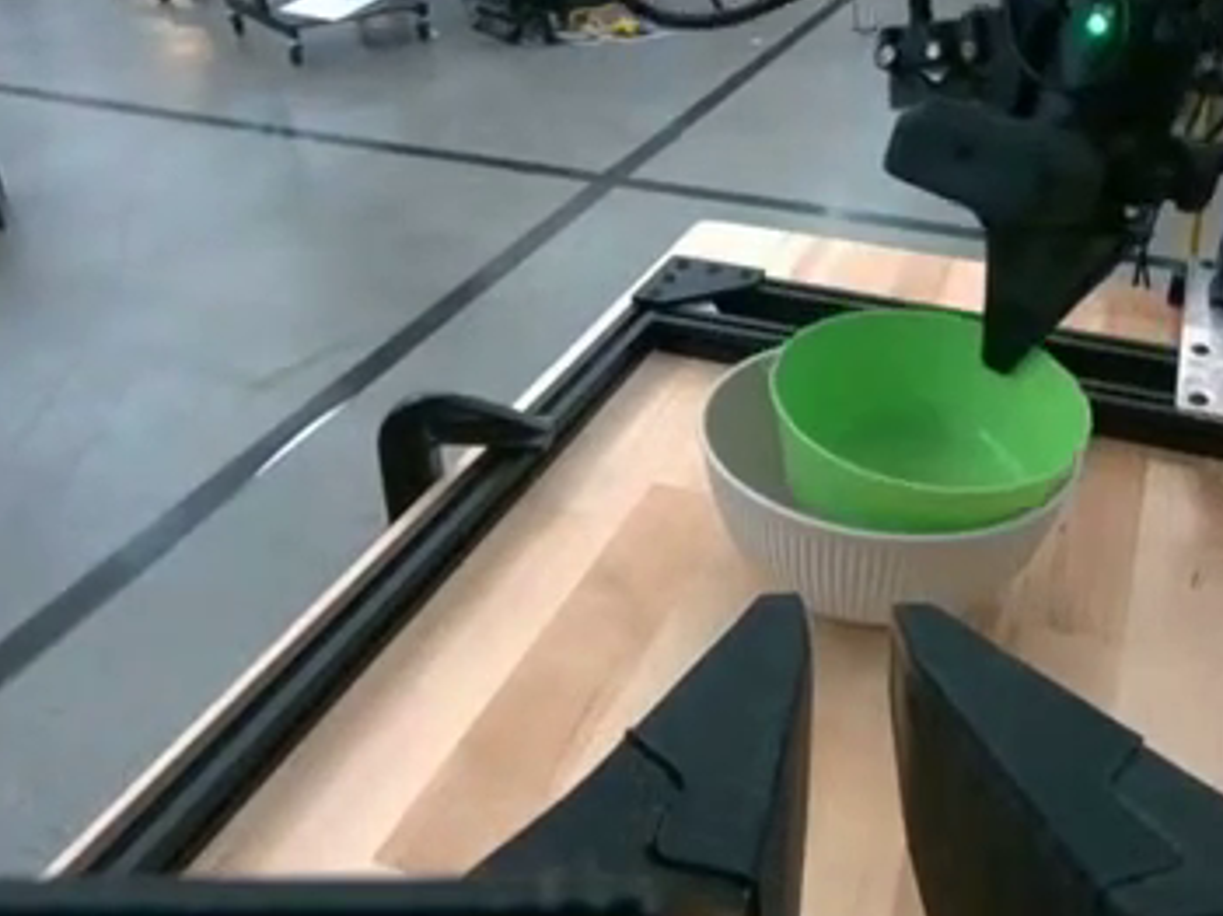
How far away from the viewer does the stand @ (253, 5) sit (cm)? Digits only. 387.1
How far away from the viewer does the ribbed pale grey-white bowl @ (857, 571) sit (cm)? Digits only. 40.1
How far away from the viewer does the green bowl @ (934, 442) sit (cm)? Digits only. 47.4
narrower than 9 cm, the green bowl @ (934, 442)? Nope.
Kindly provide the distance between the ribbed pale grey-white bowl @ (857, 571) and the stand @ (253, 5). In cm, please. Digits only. 418.6
